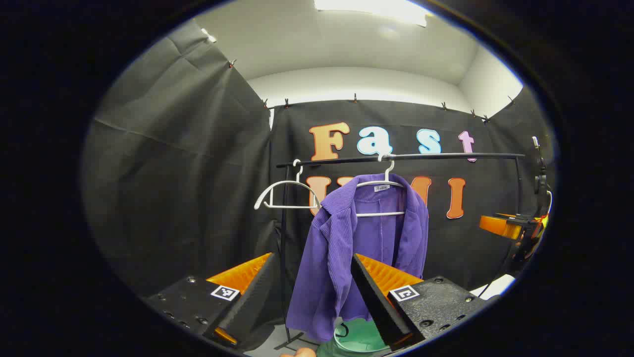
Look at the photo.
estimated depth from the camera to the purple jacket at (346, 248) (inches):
11.9
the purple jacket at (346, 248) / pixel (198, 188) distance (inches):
22.7
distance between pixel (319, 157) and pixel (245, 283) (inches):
40.2
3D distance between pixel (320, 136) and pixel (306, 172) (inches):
12.6
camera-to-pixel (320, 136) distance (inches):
43.1
